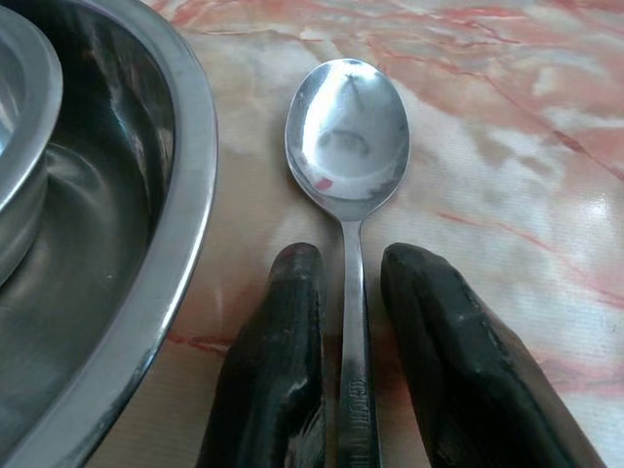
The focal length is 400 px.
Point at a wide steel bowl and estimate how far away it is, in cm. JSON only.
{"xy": [31, 78], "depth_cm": 9.2}
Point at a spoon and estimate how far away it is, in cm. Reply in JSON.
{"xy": [347, 131], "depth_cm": 13.8}
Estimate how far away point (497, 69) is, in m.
0.167
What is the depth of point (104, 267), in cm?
10.5
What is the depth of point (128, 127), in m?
0.112
